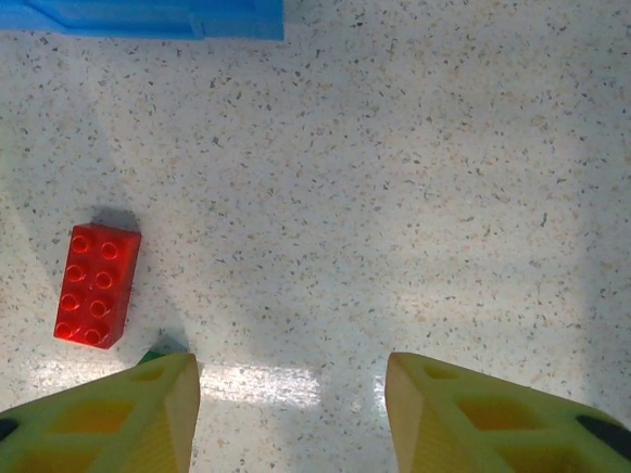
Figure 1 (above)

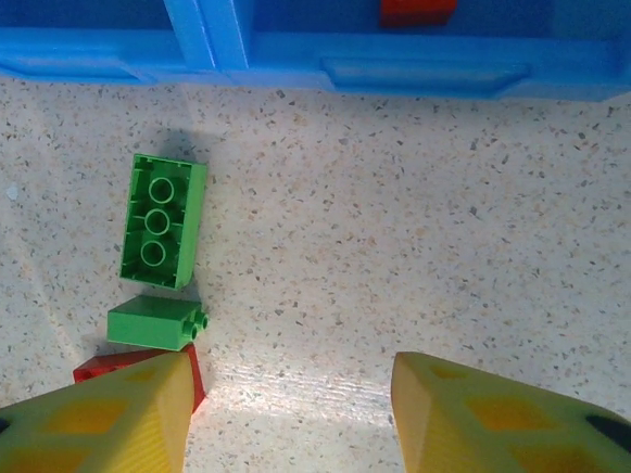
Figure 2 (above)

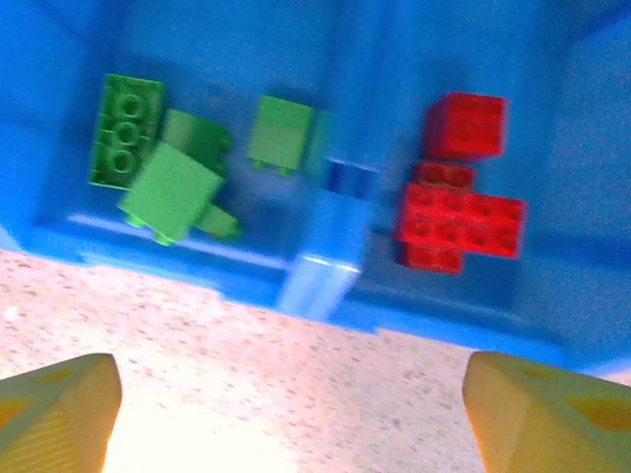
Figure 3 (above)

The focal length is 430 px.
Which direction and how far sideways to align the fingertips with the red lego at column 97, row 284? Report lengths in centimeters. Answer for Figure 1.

Left by 10.1 centimetres

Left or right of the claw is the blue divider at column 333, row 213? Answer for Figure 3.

Right

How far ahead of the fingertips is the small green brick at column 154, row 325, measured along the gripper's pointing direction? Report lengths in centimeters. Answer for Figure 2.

9.1 centimetres

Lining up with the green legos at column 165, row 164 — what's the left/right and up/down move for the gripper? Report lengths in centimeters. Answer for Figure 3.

Left by 6.0 centimetres, then up by 0.4 centimetres

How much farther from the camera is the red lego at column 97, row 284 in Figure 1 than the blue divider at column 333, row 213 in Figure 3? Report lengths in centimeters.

6.5 centimetres

